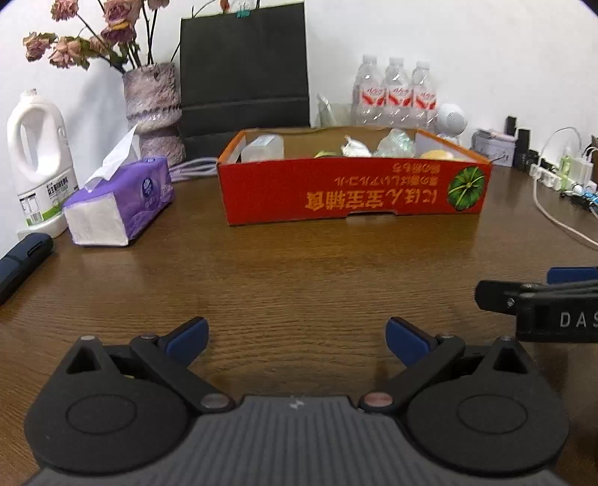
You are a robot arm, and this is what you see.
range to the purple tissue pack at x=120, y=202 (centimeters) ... 25.1
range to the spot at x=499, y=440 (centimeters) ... 3.7
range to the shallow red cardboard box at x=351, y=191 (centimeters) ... 28.7
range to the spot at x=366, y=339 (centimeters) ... 16.9
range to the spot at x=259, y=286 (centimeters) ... 21.7
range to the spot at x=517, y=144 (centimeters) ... 52.1
